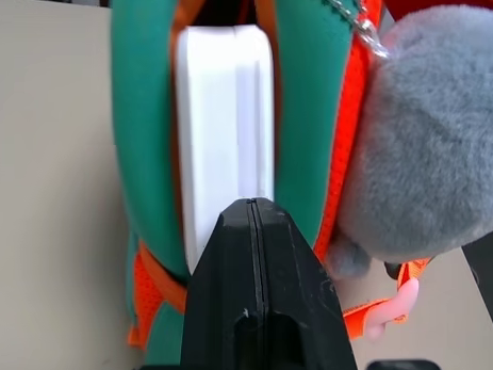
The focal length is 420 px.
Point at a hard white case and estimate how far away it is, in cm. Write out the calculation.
Pixel: (225, 132)
Opposite edges: (178, 150), (274, 147)
Span in pixels = sqrt((274 - 178)^2 + (150 - 147)^2) = 96 px
True span: about 3.1 cm
Depth = focal length * true span / span in pixels = 420 * 3.1 / 96 = 13.6 cm
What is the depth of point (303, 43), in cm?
12.5
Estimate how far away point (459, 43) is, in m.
0.118
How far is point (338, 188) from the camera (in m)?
0.142
